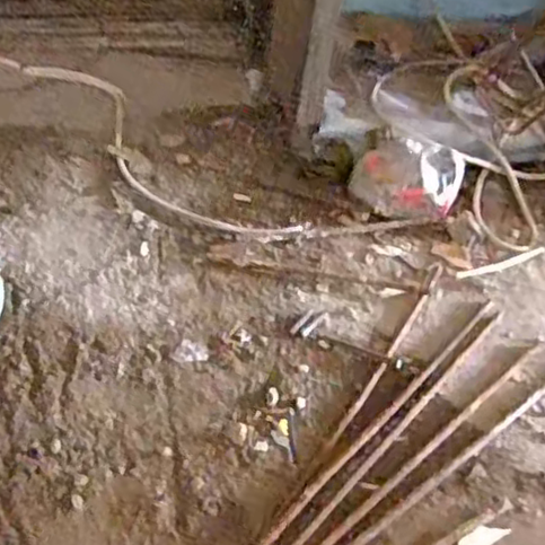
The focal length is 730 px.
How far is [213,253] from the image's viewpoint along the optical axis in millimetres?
986

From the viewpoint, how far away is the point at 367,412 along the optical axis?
798mm

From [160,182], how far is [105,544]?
592mm

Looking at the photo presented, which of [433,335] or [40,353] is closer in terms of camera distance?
[40,353]

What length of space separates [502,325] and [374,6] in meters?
0.73

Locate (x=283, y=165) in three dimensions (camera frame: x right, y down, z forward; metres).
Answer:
(0.015, -0.161, 1.146)

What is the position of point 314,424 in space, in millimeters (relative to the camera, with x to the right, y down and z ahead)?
(44, 164, 780)

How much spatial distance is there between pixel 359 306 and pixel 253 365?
0.568 ft

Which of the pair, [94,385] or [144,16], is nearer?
[94,385]

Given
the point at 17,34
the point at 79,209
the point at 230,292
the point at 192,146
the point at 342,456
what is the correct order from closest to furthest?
the point at 342,456, the point at 230,292, the point at 79,209, the point at 192,146, the point at 17,34

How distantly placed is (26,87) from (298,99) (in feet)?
1.64

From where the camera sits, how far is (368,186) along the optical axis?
3.550ft

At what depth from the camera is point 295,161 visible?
1.14 meters

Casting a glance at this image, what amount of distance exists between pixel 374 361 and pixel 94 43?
0.92 m

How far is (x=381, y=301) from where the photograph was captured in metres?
0.94

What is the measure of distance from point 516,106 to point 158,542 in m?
0.85

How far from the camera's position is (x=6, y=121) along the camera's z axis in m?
1.20

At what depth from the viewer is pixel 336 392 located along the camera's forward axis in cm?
81.7

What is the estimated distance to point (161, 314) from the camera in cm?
88.7

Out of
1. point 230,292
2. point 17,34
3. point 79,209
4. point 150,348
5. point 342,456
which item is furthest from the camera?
point 17,34

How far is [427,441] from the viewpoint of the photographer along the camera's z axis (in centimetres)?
77.7

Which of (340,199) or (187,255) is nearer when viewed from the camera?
(187,255)

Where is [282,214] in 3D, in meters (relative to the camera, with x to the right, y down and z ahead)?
(0.013, -0.081, 1.072)
